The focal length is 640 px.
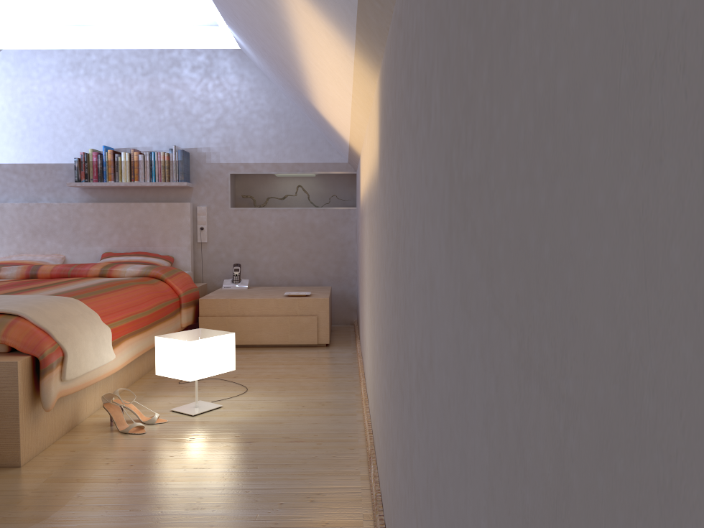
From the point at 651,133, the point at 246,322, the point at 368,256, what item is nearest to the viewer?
the point at 651,133

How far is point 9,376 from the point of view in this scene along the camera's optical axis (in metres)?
2.11

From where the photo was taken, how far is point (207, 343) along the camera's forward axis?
269 centimetres

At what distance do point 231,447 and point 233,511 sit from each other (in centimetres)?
53

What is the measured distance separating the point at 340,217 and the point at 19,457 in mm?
3319

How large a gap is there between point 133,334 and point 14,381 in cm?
97

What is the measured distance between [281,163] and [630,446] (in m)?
4.98

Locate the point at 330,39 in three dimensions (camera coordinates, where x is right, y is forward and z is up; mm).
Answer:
(-66, 1991, 704)

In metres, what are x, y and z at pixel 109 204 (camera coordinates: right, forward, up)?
(-1.90, 4.98, 0.47)

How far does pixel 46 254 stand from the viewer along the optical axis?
197 inches

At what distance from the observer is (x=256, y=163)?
16.7ft

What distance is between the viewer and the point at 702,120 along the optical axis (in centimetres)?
18

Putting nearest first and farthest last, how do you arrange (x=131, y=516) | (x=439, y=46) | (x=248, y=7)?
(x=439, y=46) → (x=131, y=516) → (x=248, y=7)

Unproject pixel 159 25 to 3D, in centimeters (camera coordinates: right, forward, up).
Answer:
(-151, 499, 187)

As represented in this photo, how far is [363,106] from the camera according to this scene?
2470mm

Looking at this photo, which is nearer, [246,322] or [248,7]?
[248,7]

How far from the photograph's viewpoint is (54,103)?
5.04 metres

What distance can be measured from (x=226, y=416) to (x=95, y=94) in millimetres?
3416

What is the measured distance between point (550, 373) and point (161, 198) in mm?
5077

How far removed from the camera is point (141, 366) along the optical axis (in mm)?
3405

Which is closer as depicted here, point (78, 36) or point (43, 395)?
point (43, 395)

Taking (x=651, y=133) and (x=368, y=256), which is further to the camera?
(x=368, y=256)

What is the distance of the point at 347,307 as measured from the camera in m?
5.16
